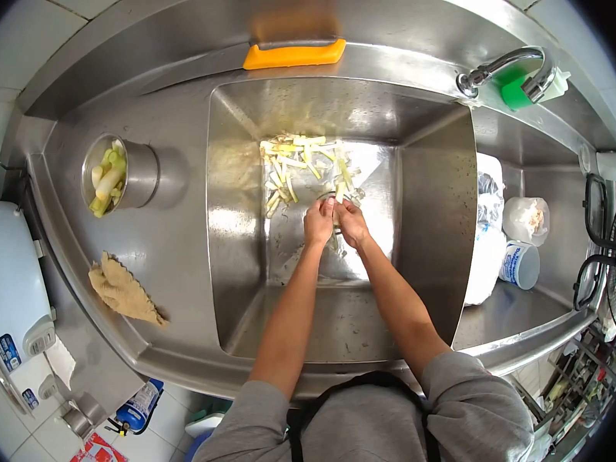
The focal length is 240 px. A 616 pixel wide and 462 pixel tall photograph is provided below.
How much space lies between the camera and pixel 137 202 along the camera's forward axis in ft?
0.969

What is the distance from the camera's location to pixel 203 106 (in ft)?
0.945

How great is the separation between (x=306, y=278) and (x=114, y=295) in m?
0.359

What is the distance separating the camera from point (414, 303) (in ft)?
1.115

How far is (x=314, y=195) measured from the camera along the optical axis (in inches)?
26.43

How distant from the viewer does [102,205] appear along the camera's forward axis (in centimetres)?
21.5

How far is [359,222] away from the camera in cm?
46.7

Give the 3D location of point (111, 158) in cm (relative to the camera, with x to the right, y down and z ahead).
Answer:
(-22.4, -8.7, 19.3)

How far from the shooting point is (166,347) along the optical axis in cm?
35.0

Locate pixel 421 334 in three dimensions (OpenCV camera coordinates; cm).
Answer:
(17.4, 15.3, 30.3)

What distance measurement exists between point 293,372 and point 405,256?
0.471 meters

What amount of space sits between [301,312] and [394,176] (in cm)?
48.3

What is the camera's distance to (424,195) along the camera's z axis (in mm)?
505

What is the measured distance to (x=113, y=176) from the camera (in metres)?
0.216

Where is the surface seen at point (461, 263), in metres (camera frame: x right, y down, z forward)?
(0.270, 0.055, 0.347)
